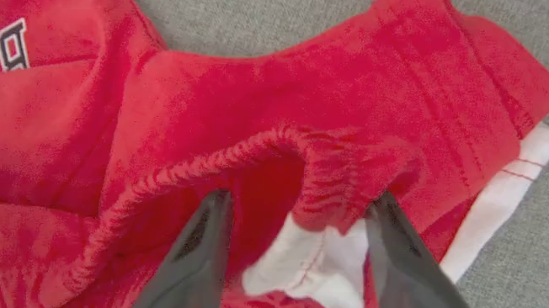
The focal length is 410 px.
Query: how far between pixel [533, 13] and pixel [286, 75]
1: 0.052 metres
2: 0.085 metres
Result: 2
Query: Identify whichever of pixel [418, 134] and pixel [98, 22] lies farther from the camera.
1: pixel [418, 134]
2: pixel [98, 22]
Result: 2
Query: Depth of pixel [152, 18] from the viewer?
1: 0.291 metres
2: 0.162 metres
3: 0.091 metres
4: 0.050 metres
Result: 2
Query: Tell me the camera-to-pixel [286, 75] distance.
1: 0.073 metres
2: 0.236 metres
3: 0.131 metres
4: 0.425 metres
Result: 3
